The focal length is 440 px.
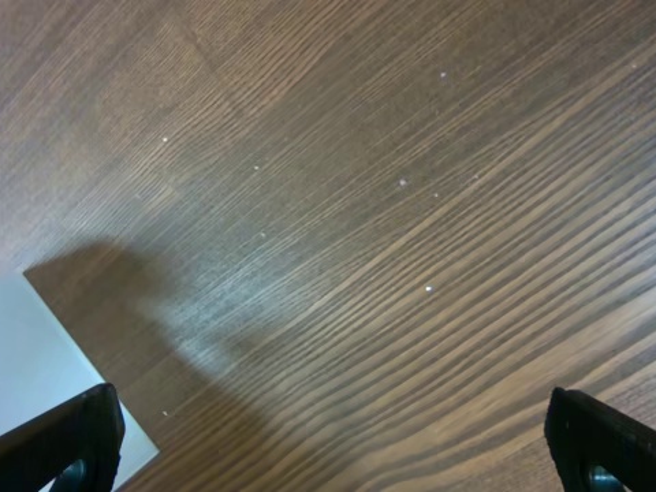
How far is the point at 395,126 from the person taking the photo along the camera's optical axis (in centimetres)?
27.1

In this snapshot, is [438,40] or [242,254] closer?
[438,40]

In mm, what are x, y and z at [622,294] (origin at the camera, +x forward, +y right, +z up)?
(243, 167, -28)

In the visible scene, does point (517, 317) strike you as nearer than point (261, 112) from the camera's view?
Yes

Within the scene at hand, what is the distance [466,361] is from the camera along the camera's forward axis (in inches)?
10.69

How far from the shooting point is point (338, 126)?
0.281m

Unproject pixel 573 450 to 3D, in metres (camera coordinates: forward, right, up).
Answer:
(0.084, 0.048, -0.040)

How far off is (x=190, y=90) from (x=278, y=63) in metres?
0.066

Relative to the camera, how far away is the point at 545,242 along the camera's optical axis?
0.827ft

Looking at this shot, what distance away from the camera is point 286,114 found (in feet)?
0.952

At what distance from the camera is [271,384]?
31.1 centimetres

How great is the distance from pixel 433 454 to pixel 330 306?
116 mm

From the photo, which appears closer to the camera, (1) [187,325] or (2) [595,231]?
(2) [595,231]

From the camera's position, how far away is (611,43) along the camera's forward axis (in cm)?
23.3

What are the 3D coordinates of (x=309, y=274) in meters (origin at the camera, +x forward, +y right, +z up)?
(0.296, -0.012, -0.019)

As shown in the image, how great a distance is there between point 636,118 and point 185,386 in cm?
33.9

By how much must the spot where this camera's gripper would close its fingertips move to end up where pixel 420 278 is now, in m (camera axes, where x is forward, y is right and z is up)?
(0.180, 0.054, 0.015)

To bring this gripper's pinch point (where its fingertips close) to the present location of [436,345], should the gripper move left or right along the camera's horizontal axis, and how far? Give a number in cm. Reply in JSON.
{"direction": "right", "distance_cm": 6.5}

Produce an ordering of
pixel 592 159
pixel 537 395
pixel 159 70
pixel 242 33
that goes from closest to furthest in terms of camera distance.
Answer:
pixel 592 159 < pixel 537 395 < pixel 242 33 < pixel 159 70

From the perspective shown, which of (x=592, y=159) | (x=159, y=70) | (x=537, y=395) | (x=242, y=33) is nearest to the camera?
(x=592, y=159)

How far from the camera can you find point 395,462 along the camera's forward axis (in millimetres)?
291

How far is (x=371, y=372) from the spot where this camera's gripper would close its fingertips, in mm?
203

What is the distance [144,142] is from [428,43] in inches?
8.15

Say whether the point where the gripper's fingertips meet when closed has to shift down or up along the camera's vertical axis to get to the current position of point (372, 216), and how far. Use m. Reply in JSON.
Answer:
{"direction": "up", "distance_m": 0.053}

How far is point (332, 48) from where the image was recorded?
0.910ft

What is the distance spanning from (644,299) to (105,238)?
1.184ft

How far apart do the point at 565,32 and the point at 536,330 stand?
0.170 m
